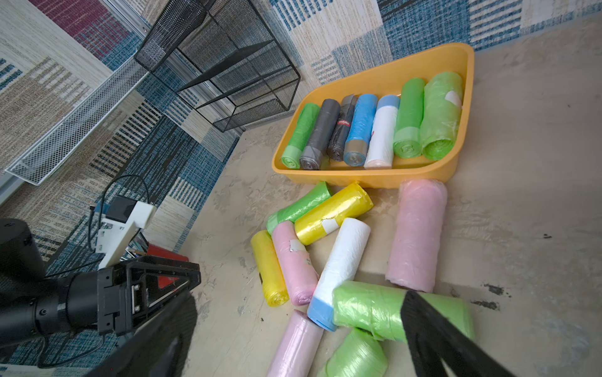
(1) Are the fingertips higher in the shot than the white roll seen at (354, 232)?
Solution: no
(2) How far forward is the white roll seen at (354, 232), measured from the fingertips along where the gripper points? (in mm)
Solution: roughly 196 millimetres
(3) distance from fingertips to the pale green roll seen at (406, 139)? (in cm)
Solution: roughly 32.1 centimetres
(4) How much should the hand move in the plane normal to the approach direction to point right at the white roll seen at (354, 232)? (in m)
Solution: right: 0.084 metres, down: 0.112 metres
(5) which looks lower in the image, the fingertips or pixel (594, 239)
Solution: the fingertips
